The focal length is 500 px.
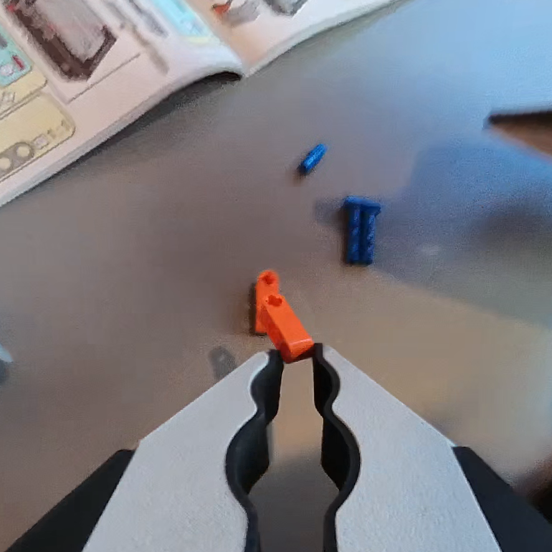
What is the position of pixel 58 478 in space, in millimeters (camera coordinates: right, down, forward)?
(-72, 68, 157)

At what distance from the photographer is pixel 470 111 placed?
263 millimetres

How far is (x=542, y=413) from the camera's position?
7.74 inches

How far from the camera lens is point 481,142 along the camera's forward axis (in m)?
0.256

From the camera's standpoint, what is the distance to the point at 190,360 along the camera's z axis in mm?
183

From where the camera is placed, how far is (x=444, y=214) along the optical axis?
233mm

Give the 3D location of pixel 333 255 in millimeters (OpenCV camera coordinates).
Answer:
(24, -5, 214)

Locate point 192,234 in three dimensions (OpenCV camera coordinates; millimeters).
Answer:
(-32, -13, 207)

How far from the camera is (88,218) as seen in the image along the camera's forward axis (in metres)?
0.203

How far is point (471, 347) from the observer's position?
0.205 m

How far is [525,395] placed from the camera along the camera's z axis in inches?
7.85

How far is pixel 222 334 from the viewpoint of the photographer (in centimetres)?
19.0
